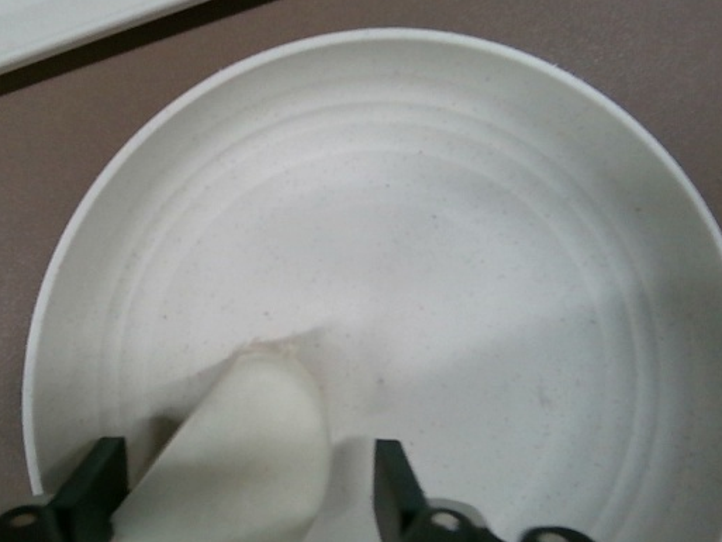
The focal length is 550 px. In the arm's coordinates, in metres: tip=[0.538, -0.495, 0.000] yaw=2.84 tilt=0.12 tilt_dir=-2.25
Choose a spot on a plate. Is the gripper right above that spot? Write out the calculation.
Plate: at (486, 261)
Spot straight below the gripper: (248, 481)
Gap right in the picture ≈ 0.073 m
Gap up in the picture ≈ 0.065 m
Picture right, in the arm's axes = (cos(yaw), sin(yaw)) = (cos(2.84), sin(2.84)) = (-0.955, 0.297)
Picture up, in the arm's axes = (-sin(yaw), cos(yaw)) = (-0.297, -0.955)
Move = gap right * picture right + gap up * picture up = 0.073 * (-0.955, 0.297) + 0.065 * (-0.297, -0.955) = (-0.089, -0.040) m
Target = tip + move = (0.538, -0.495) + (-0.089, -0.040) = (0.449, -0.535) m
Length of the move = sqrt((-0.089)^2 + (-0.040)^2) = 0.098 m
Lined up (within 0.02 m)? 0.098 >= 0.02, so no
